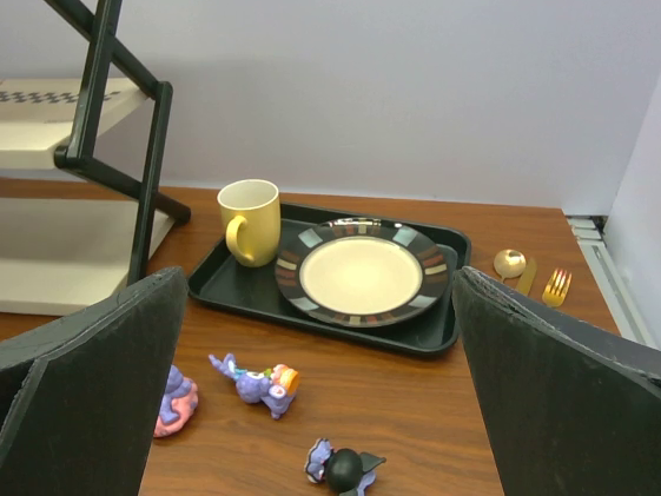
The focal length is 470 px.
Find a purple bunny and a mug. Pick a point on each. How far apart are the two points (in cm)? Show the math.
Purple bunny: at (257, 387), depth ~ 44.5 cm
Mug: at (249, 202), depth ~ 64.0 cm
Difference across the image ~ 18.9 cm
Depth difference = 64.0 - 44.5 = 19.5 cm
Total distance = sqrt(difference across the image**2 + depth difference**2) = sqrt(18.9**2 + 19.5**2) = 27.2 cm
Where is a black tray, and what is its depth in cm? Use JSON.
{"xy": [231, 286], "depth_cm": 61.4}
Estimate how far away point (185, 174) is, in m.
0.850
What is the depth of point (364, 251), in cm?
64.6
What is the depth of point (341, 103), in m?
0.723
